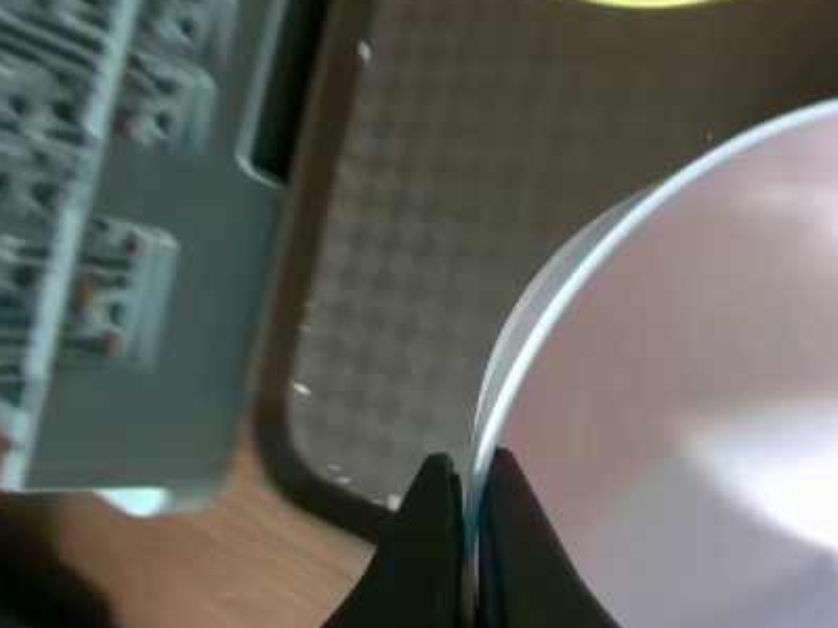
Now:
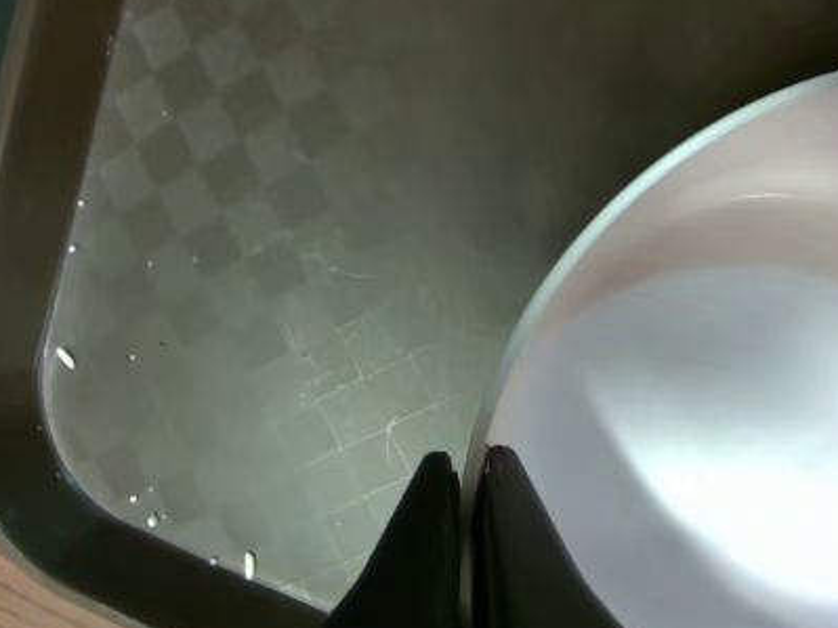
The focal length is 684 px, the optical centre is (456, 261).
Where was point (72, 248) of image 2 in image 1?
[305, 329]
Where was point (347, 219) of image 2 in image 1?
[439, 295]
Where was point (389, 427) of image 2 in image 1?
[466, 410]
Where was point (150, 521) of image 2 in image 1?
[342, 479]
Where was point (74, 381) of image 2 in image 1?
[305, 402]
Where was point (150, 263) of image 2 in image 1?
[342, 332]
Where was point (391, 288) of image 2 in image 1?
[463, 330]
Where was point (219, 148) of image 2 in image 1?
[375, 266]
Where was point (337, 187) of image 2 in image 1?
[433, 279]
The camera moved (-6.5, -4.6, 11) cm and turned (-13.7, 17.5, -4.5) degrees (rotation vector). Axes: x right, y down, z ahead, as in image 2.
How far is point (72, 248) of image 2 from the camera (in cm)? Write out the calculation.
Match in image 1: (305, 329)
Lens distortion: small
Without the rotation = (305, 329) rotated by (13.7, -17.5, 4.5) degrees = (60, 139)
Shift in y = 139 - 248 = -109 px
Pixels from centre = 139 - 261 = -122 px
Depth = (focal length × move down - pixels from centre × move ahead) / shift = (684 × (-4.6) - (-122) × 11) / (-109) = (-3146.4 - (-1342)) / (-109) = -1804.4 / (-109) = 16.6 cm
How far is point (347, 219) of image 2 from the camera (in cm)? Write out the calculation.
Match in image 1: (439, 295)
Lens distortion: small
Without the rotation = (439, 295) rotated by (13.7, -17.5, 4.5) degrees = (222, 116)
Shift in x = 222 - 347 = -125 px
Pixels from centre = 222 - 456 = -234 px
Depth = (focal length × move right - pixels from centre × move ahead) / shift = (684 × (-6.5) - (-234) × 11) / (-125) = (-4446 - (-2574)) / (-125) = -1872 / (-125) = 15.0 cm
